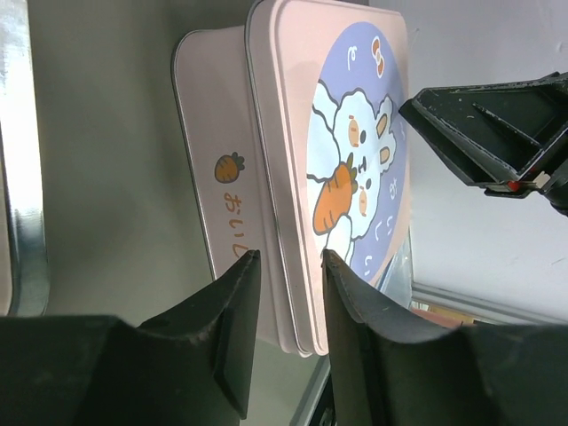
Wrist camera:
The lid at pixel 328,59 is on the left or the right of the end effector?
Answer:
right
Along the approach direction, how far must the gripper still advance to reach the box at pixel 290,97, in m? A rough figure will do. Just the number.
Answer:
0.04
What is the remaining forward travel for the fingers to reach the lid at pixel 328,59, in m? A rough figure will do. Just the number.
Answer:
0.07
